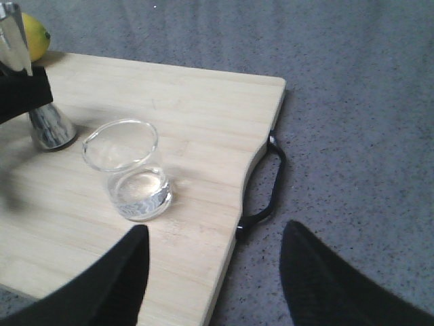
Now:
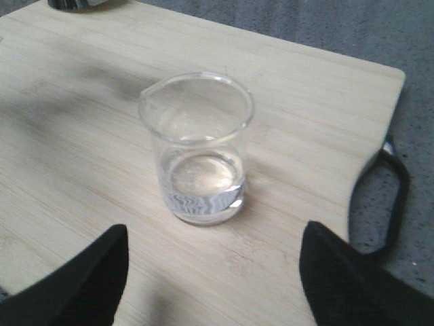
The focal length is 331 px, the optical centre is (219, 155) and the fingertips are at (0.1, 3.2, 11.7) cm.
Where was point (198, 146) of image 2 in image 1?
[130, 168]
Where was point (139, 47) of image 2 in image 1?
[81, 95]
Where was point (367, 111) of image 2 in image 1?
[257, 115]
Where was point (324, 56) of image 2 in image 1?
[226, 76]
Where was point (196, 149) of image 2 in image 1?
[130, 170]
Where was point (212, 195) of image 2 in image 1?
[148, 198]
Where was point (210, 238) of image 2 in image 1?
[151, 227]
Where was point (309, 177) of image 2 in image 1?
[217, 172]
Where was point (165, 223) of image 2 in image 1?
[120, 225]
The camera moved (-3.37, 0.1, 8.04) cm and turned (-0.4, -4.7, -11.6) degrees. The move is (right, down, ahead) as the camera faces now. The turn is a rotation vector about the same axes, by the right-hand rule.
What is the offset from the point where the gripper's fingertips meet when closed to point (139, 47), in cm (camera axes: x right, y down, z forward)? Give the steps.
Same point in image 1: (81, 95)
Lens distortion: small
Without the rotation = (81, 95) rotated by (0.4, 4.7, 11.6) degrees = (126, 71)
Disparity in y = 71 - 47 = 24 px
Pixels from centre = 71 - 155 = -84 px
Depth = (focal length * move down - pixels from centre * move ahead) / disparity = (331 * 0.1 - (-84) * 8.04) / 24 = (33.1 - (-675.36)) / 24 = 708.46 / 24 = 29.5 cm
Right of the camera = (x - centre x) * depth / focal length = (139 - 219) * 29.5 / 331 = -7.1 cm
Down from the camera = (y - centre y) * depth / focal length = (47 - 155) * 29.5 / 331 = -9.6 cm
From the fingertips = (right, down, depth) - fingertips = (-7.1, -9.6, 29.5) - (0.1, 3.2, 11.7) = (-7.2, -12.8, 17.8) cm
If I closed now, would that point be between the fingertips? no
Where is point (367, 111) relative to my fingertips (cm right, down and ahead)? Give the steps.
Same point in image 1: (257, 115)
Lens distortion: small
Without the rotation = (257, 115) rotated by (0.4, 4.7, 11.6) degrees = (292, 123)
Disparity in x = 292 - 367 = -75 px
Pixels from centre = 292 - 219 = 73 px
Depth = (focal length * move right - pixels from centre * move ahead) / disparity = (331 * (-3.37) - 73 * 8.04) / (-75) = (-1115.47 - 586.92) / (-75) = -1702.39 / (-75) = 22.7 cm
Right of the camera = (x - centre x) * depth / focal length = (367 - 219) * 22.7 / 331 = 10.1 cm
Down from the camera = (y - centre y) * depth / focal length = (111 - 155) * 22.7 / 331 = -3.0 cm
From the fingertips = (right, down, depth) - fingertips = (10.1, -3.0, 22.7) - (0.1, 3.2, 11.7) = (10.0, -6.2, 11.0) cm
If I closed now, would that point be between the fingertips? no
